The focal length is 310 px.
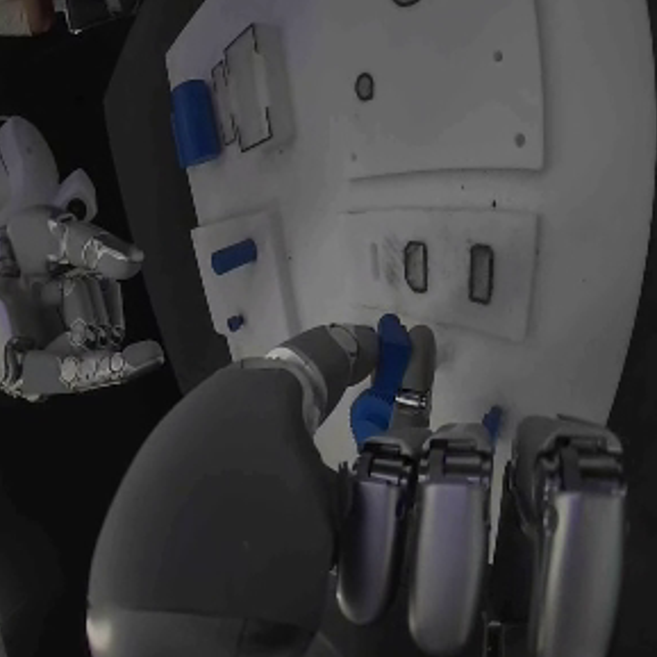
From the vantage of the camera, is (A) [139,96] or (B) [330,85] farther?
(A) [139,96]

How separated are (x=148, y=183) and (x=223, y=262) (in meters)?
0.31

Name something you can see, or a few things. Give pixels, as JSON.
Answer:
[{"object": "small blue peg", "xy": [378, 380]}]

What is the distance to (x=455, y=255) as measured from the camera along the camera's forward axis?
14.9 centimetres

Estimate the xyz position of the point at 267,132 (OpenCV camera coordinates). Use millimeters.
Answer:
(-40, -106, 192)

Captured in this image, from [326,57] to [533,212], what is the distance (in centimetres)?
13.2

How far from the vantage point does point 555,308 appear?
127 millimetres

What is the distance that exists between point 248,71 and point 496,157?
0.543 ft

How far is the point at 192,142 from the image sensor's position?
241 millimetres

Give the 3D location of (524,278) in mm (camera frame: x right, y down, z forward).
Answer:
(91, -22, 128)

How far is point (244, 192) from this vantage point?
10.22 inches

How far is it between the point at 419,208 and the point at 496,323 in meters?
0.06

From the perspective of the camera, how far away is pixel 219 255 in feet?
0.77

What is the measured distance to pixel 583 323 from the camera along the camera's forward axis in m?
0.12

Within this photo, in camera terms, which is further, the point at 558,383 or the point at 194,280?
the point at 194,280

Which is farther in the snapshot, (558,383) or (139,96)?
(139,96)

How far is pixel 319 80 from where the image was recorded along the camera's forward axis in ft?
0.58

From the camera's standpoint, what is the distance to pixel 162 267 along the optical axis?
0.49m
